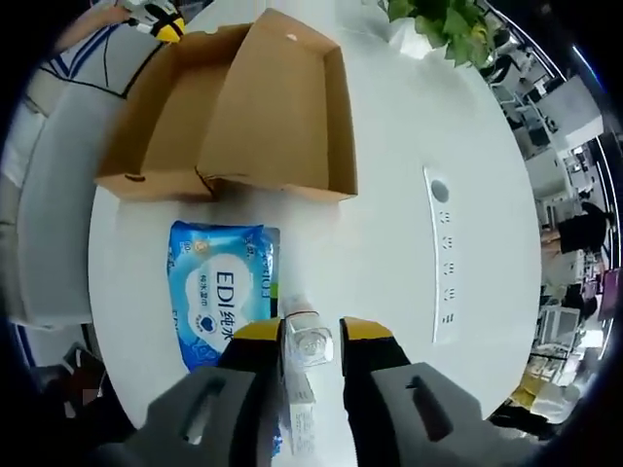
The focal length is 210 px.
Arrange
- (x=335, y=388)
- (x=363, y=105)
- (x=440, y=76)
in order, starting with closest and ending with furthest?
1. (x=335, y=388)
2. (x=363, y=105)
3. (x=440, y=76)

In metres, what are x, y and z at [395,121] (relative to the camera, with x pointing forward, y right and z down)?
(0.302, 0.146, -0.190)

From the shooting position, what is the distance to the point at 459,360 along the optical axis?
0.250 metres

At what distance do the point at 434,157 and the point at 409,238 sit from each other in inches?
6.64

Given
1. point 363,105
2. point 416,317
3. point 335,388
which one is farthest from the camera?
point 363,105

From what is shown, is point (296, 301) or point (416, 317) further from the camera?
point (416, 317)

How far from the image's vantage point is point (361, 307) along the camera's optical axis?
240 mm

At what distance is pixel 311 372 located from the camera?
0.216 m

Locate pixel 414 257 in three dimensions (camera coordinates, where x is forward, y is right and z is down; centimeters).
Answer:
(26.4, 14.4, 3.9)

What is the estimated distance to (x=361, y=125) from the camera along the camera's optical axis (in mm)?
286

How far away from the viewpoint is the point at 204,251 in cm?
18.7

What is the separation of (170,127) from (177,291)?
0.801 feet

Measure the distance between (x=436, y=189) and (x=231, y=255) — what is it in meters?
0.317

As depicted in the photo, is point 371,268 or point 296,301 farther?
point 371,268

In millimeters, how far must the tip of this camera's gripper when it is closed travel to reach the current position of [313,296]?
109

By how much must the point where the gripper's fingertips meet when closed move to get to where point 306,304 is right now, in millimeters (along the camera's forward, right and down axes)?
(94, -18, 29)

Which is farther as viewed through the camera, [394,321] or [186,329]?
[394,321]

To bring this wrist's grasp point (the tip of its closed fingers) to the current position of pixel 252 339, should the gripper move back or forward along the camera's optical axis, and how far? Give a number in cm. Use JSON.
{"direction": "back", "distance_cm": 4.4}

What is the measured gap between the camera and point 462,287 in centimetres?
27.2

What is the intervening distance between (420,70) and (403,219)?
44.3 centimetres

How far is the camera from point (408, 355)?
0.781 feet

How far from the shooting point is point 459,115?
35.3 centimetres

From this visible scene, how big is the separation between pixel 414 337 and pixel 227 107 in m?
0.374

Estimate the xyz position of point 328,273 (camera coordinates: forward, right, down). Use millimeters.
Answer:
(241, 19, 53)

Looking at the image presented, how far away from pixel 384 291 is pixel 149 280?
12.34 inches

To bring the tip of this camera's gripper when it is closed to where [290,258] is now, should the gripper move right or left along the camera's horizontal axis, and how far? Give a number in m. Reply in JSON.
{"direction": "left", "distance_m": 0.037}

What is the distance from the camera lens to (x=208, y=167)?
15.2 cm
